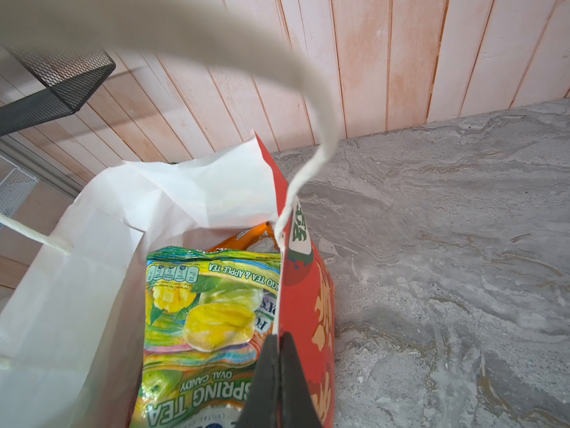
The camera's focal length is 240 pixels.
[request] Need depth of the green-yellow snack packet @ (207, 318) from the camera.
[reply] 0.157 m
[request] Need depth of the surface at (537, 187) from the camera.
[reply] 0.328 m
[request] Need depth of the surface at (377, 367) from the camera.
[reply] 0.282 m
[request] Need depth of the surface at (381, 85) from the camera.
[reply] 0.391 m
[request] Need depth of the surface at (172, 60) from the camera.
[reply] 0.388 m
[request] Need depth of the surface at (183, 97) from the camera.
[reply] 0.438 m
